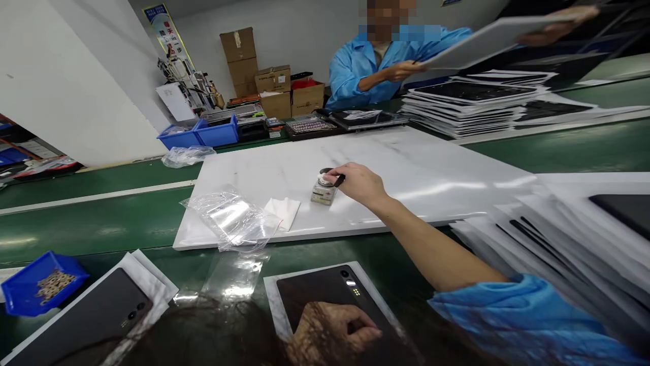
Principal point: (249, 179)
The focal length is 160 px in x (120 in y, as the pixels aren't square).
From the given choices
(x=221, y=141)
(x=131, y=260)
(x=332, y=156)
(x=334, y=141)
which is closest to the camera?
(x=131, y=260)

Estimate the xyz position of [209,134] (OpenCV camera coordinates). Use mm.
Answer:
(-211, -309, 841)

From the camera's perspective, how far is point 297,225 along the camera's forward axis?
394 mm

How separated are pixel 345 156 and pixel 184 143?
0.76 metres

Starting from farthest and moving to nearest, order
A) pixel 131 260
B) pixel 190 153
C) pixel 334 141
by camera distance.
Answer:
pixel 190 153
pixel 334 141
pixel 131 260

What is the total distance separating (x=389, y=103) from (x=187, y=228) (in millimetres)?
1517

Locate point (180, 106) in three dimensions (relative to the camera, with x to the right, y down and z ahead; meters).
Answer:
(-0.395, -0.545, 0.914)

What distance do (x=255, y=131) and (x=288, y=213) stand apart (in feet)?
2.24

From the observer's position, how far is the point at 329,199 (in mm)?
400

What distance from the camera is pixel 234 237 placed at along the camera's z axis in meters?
0.39

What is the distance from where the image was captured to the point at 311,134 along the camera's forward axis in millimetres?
734

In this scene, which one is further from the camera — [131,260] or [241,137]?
[241,137]

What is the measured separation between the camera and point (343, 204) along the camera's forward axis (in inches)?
16.60

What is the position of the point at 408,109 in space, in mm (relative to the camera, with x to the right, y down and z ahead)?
(735, -427, 739)

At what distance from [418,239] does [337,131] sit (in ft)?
2.06

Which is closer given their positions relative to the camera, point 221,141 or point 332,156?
point 332,156

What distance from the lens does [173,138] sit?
0.85 metres

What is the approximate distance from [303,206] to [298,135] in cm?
48.5

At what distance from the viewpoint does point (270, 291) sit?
32.7 cm

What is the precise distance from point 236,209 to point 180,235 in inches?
6.85

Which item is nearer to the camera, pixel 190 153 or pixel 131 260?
pixel 131 260

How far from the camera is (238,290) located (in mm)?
337

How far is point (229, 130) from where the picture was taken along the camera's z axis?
0.85 m
